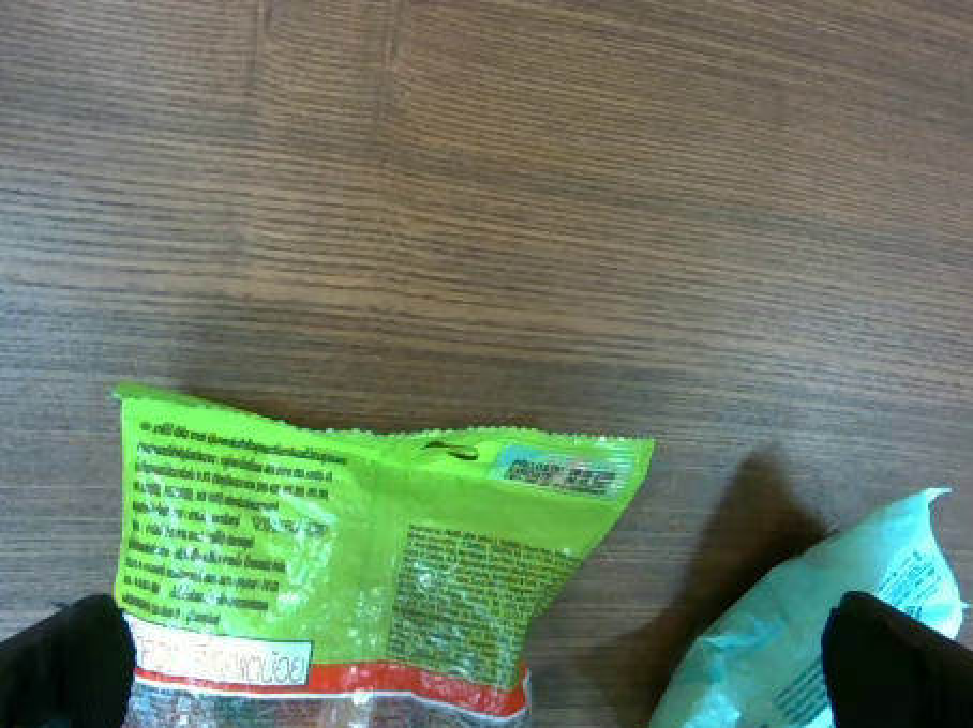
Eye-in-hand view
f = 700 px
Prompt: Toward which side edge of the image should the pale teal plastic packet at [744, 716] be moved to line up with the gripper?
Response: Left.

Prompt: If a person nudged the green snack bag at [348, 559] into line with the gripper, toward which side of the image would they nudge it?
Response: Right.

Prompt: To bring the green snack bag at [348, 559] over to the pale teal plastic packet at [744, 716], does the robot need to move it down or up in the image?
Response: Down.

